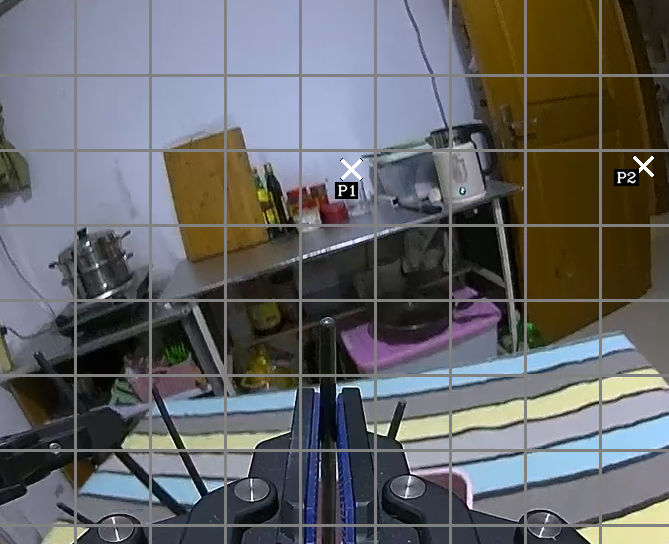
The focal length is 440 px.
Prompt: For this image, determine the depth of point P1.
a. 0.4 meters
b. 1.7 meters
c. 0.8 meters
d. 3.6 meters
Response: b

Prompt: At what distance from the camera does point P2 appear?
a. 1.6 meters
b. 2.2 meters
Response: a

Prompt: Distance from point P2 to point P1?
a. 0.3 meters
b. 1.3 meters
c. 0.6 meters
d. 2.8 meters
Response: b

